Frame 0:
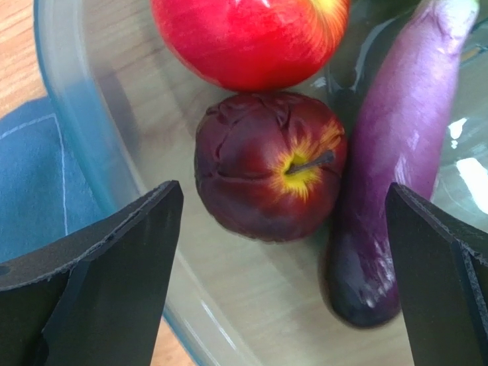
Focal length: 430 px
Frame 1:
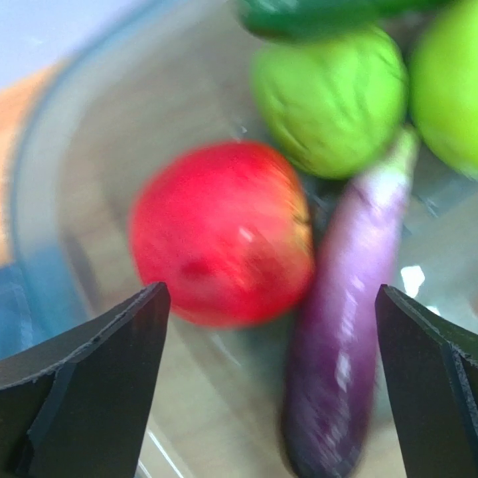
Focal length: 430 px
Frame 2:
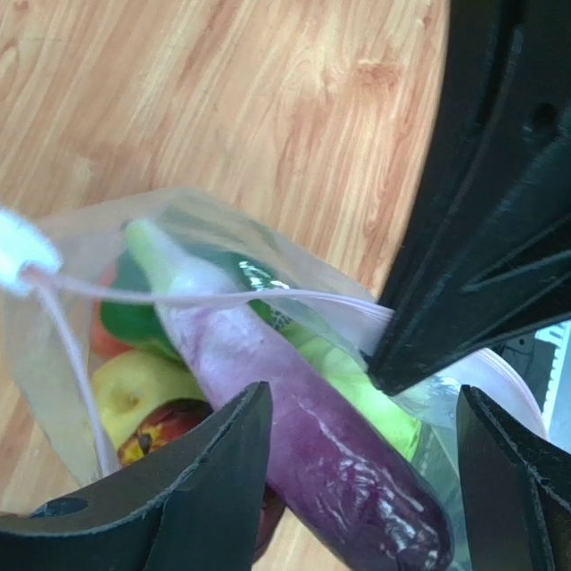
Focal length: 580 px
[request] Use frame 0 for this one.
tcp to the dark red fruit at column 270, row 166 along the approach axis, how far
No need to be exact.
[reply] 1 cm.
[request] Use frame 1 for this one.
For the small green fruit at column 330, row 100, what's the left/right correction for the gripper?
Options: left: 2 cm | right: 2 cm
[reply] right: 2 cm
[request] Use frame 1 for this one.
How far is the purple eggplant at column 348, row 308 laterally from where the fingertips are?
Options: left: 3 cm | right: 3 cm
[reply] right: 3 cm
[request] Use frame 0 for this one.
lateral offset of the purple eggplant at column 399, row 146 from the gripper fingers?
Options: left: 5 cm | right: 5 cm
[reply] right: 5 cm
